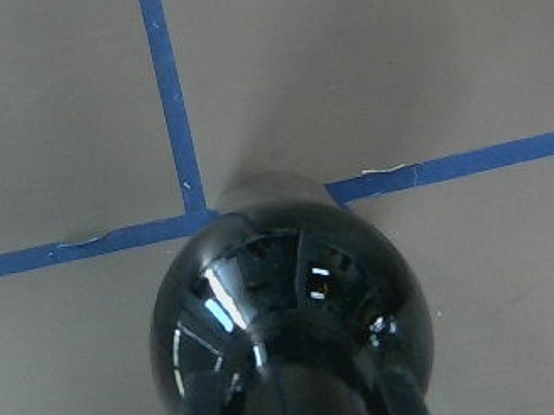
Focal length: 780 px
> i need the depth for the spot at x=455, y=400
About 14.2 in.
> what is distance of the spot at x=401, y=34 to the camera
About 13.4 in.
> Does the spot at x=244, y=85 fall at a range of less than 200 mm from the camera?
Nope.
